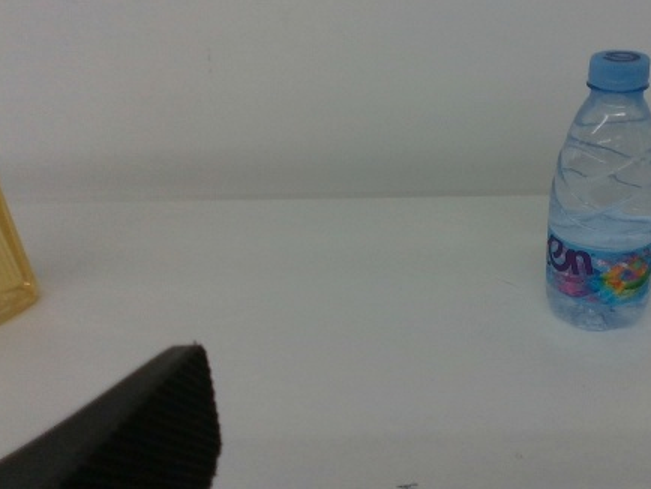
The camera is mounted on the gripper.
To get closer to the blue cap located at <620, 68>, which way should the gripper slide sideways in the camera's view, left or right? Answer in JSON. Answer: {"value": "right"}
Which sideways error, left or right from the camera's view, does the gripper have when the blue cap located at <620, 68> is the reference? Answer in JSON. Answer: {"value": "left"}
